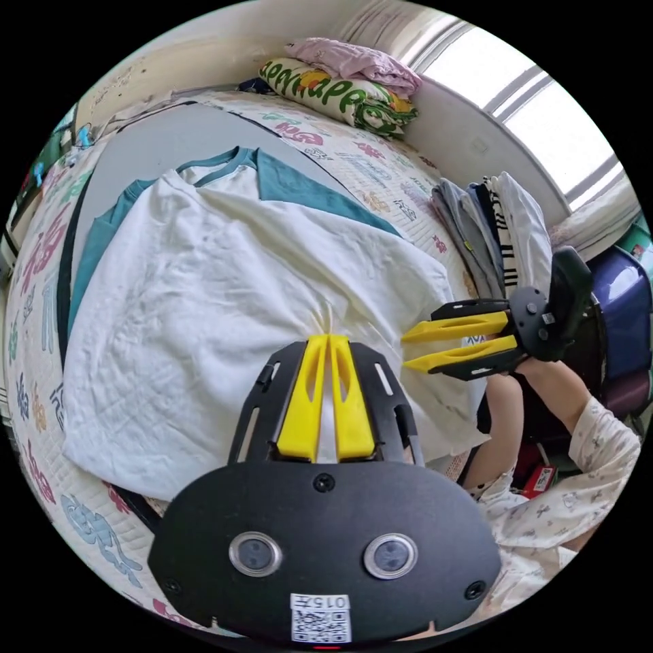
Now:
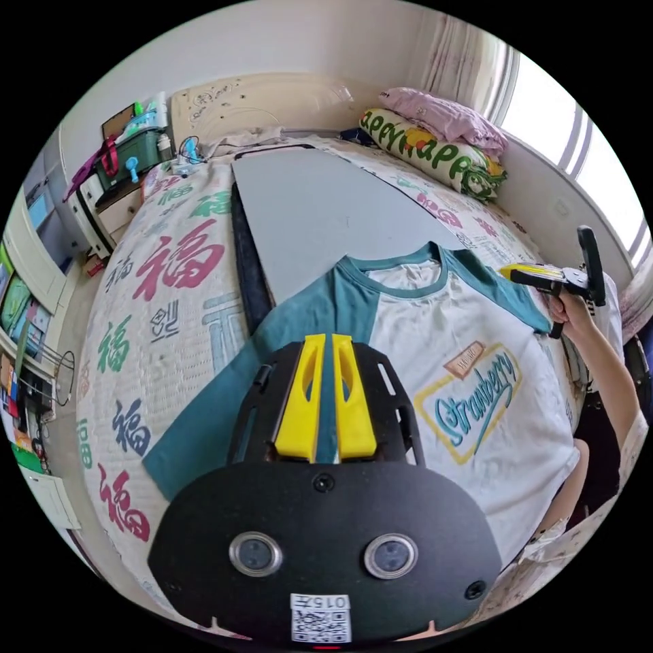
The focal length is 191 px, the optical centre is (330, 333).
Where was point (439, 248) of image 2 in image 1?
[256, 157]
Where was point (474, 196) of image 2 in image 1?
[373, 131]
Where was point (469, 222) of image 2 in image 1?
[341, 143]
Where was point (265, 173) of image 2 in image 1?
[128, 140]
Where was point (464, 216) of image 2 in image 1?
[338, 139]
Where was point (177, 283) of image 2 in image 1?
out of view
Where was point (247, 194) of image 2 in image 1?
out of view
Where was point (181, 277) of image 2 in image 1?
out of view
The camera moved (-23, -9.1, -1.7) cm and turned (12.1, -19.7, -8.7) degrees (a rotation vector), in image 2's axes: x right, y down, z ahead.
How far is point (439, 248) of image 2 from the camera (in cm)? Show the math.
Same point in image 1: (256, 157)
Lens distortion: too large to triangulate
Depth by eye ≈ 35.7 cm
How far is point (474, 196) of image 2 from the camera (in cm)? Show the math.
Same point in image 1: (373, 131)
Lens distortion: too large to triangulate
Depth by eye ≈ 80.0 cm
